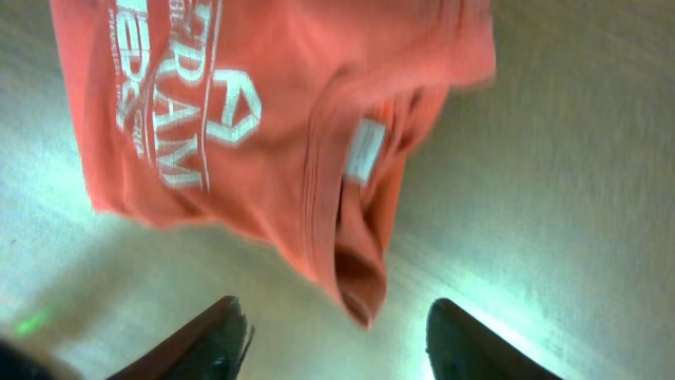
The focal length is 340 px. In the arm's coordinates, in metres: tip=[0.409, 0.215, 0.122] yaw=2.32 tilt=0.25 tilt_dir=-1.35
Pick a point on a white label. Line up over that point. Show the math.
White label: at (369, 136)
Going straight down, the gripper lands at: (375, 193)
Offset right in the image ≈ -0.004 m
Offset up in the image ≈ 0.034 m
Image right, in the arm's axes = (cos(yaw), sin(yaw)) = (cos(2.32), sin(2.32)) = (-0.681, 0.732)
Image up, in the arm's axes = (-sin(yaw), cos(yaw)) = (-0.732, -0.681)
Move = offset right × image right + offset up × image up = -0.004 × (-0.681, 0.732) + 0.034 × (-0.732, -0.681) = (-0.022, -0.026) m
Target = tip + move = (0.409, 0.215) + (-0.022, -0.026) = (0.387, 0.189) m
Distance to move = √((-0.022)² + (-0.026)²) = 0.034 m
Already lined up (within 0.02 m)? 0.034 ≥ 0.02, so no
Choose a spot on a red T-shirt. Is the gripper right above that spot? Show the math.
Red T-shirt: at (256, 105)
Going straight down, the gripper lands at: (375, 193)
Offset right in the image ≈ -0.065 m
Offset up in the image ≈ 0.049 m
Image right, in the arm's axes = (cos(yaw), sin(yaw)) = (cos(2.32), sin(2.32)) = (-0.681, 0.732)
Image up, in the arm's axes = (-sin(yaw), cos(yaw)) = (-0.732, -0.681)
Move = offset right × image right + offset up × image up = -0.065 × (-0.681, 0.732) + 0.049 × (-0.732, -0.681) = (0.008, -0.081) m
Target = tip + move = (0.409, 0.215) + (0.008, -0.081) = (0.417, 0.134) m
Distance to move = √(0.008² + (-0.081)²) = 0.081 m
Lined up (within 0.02 m)? 0.081 ≥ 0.02, so no
